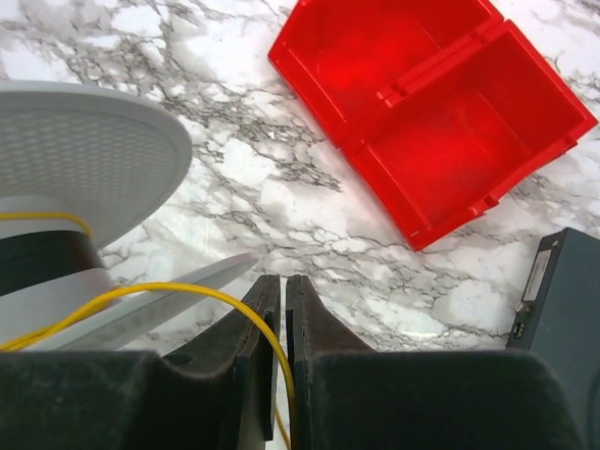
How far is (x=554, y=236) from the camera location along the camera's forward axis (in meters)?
0.365

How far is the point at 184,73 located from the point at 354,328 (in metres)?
0.316

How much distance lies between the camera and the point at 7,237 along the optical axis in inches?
5.33

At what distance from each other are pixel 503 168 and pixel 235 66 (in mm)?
298

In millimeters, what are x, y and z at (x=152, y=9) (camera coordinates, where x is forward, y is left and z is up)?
(446, 164, 239)

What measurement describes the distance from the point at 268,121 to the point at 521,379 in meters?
0.405

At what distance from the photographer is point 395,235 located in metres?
0.391

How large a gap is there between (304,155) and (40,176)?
0.952ft

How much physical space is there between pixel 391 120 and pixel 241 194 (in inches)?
6.25

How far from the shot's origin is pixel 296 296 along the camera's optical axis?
11.4cm

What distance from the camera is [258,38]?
17.25 inches

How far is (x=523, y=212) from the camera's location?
0.396 metres

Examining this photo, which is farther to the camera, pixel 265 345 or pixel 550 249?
pixel 550 249

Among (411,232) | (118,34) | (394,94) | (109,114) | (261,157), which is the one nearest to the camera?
(109,114)

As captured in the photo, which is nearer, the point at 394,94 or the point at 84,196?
the point at 84,196

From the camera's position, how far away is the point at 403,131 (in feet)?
1.343

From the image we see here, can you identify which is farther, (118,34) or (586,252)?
(118,34)

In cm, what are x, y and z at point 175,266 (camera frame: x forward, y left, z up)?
(38.3, 12.0, -4.0)

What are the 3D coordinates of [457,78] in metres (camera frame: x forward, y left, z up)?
(0.374, -0.147, 0.137)

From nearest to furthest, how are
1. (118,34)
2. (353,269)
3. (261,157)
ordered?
1. (353,269)
2. (261,157)
3. (118,34)

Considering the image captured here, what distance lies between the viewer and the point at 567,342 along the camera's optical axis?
1.068ft

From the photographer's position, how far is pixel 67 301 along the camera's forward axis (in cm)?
13.8

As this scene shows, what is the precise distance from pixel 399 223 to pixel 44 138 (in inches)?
11.53
